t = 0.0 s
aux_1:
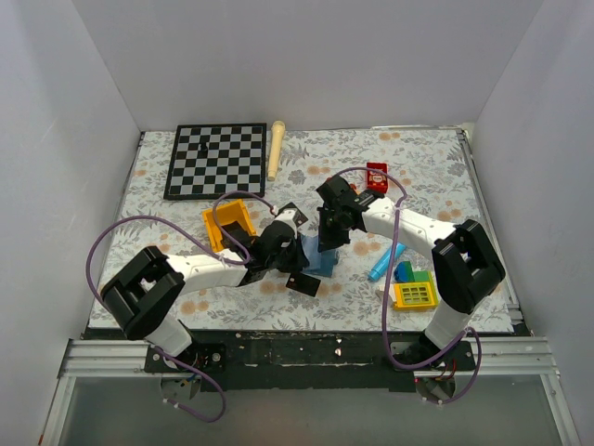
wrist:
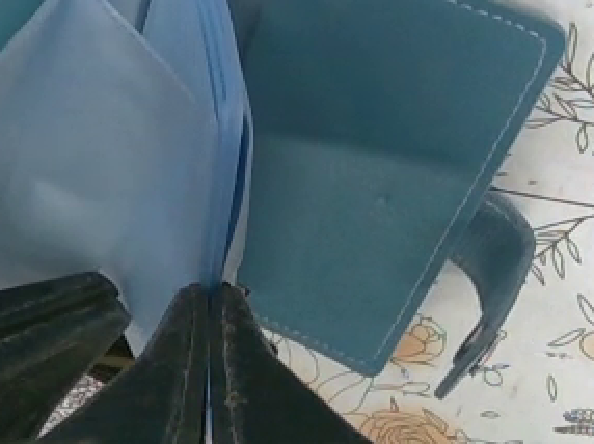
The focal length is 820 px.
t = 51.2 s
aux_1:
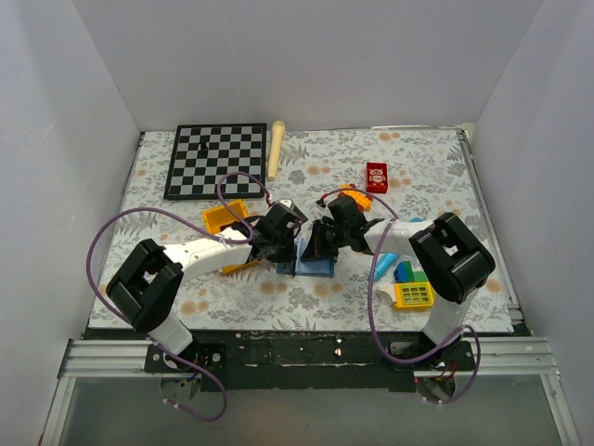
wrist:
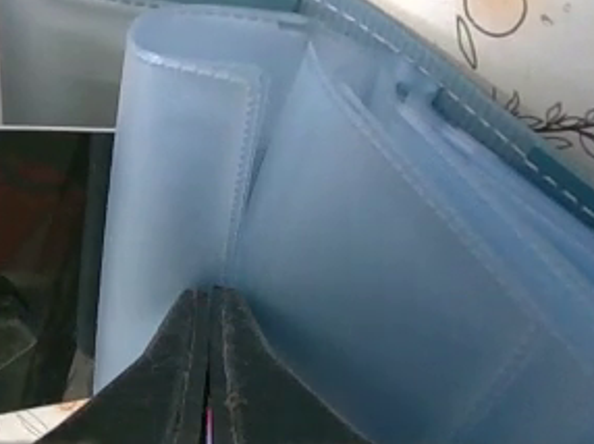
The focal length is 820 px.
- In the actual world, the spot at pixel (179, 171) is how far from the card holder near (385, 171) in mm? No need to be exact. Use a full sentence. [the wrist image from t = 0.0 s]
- The actual distance between the spot at pixel (179, 171) and the card holder near (385, 171) is close to 56 mm.
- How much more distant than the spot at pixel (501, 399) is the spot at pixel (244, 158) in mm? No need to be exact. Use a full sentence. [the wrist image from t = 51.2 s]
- Relative to the spot at pixel (501, 399), the spot at pixel (244, 158) is further back by 20 mm.
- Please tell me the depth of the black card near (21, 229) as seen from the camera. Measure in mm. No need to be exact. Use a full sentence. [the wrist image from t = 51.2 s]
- In camera coordinates, the black card near (21, 229) has a depth of 136 mm.
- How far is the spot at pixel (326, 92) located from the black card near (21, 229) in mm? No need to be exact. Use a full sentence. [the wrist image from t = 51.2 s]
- The black card near (21, 229) lies at a distance from the spot at pixel (326, 92) of about 58 mm.
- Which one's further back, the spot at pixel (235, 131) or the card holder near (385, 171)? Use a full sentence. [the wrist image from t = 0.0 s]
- As for the spot at pixel (235, 131) and the card holder near (385, 171), the farther away is the card holder near (385, 171).
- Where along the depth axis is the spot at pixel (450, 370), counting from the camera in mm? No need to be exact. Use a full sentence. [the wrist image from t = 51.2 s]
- From the lens, the spot at pixel (450, 370) is about 116 mm away.
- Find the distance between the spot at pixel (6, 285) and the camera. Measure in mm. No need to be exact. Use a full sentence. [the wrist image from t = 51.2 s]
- In camera coordinates, the spot at pixel (6, 285) has a depth of 143 mm.
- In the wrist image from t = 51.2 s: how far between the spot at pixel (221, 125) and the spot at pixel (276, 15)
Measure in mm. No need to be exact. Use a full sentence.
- The real-world distance between the spot at pixel (221, 125) and the spot at pixel (276, 15) is approximately 19 mm.
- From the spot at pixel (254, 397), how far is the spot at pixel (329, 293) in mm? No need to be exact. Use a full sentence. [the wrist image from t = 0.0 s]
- The distance separating the spot at pixel (254, 397) and the spot at pixel (329, 293) is roughly 110 mm.
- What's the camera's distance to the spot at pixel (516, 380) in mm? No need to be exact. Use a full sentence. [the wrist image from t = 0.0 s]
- The estimated depth of the spot at pixel (516, 380) from the camera is 217 mm.
